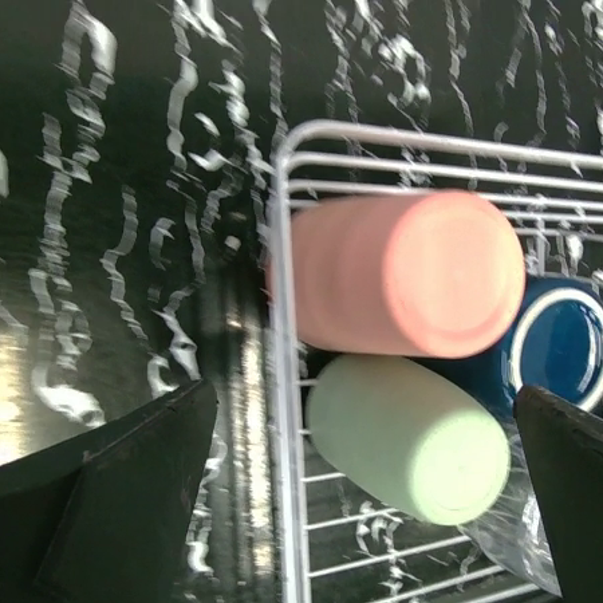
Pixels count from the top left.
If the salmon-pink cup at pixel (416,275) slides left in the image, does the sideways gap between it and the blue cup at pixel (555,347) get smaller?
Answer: no
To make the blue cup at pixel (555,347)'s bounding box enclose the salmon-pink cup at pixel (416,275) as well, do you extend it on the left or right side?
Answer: left
